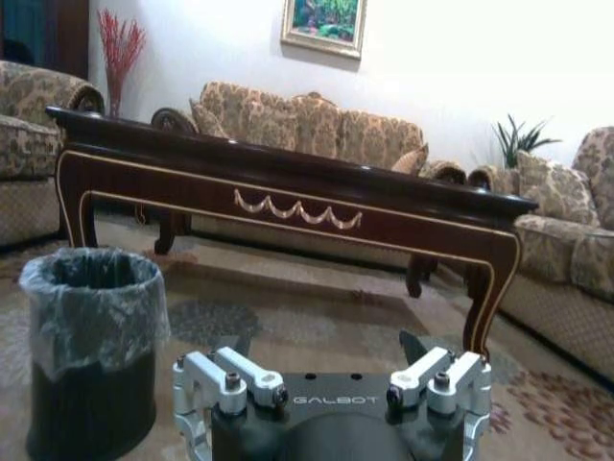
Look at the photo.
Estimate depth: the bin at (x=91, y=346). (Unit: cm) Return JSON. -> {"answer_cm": 53.8}
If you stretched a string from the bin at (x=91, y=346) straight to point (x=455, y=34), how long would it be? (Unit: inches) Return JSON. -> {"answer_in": 133.7}
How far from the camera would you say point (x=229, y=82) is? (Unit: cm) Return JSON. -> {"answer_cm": 293.7}
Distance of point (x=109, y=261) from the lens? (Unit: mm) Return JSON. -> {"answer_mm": 711}
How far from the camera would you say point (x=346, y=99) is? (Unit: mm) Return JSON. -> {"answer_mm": 3007}
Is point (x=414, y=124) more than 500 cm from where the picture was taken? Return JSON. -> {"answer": false}
